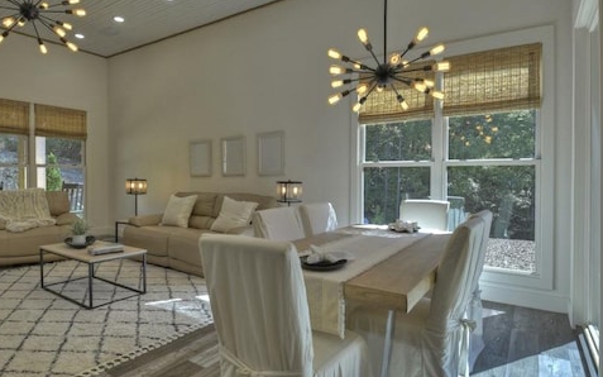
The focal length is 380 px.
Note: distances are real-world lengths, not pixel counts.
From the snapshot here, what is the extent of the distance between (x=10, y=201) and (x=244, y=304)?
5.71 m

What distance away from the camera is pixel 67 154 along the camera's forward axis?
24.2 ft

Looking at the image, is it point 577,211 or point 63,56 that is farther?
point 63,56

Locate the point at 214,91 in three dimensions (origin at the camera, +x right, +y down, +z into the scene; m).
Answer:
(-1.41, -1.56, 6.16)

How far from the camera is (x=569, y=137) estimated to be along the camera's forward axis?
11.2ft

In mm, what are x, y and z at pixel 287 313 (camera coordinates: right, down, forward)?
(-49, 439, 1343)

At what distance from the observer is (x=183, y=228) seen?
5418mm

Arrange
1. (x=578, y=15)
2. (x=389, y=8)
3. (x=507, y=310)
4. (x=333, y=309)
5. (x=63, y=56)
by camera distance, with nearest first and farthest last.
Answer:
(x=333, y=309) → (x=578, y=15) → (x=507, y=310) → (x=389, y=8) → (x=63, y=56)

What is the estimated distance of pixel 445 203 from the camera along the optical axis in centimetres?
367

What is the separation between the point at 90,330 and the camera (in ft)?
9.83

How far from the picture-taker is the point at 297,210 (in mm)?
3353

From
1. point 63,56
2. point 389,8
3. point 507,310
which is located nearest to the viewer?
point 507,310

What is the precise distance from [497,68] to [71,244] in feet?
15.5

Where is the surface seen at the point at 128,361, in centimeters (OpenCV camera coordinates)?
(-115, 115, 255)

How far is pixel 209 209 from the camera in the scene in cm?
571

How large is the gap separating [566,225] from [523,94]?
1.29 metres

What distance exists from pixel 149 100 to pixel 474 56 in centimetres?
569

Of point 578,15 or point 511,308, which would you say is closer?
point 578,15

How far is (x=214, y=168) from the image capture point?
20.4ft

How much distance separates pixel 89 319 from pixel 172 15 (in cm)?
460

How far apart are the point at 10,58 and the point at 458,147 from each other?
23.9ft

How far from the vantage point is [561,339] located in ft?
9.39

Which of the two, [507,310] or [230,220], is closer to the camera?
[507,310]
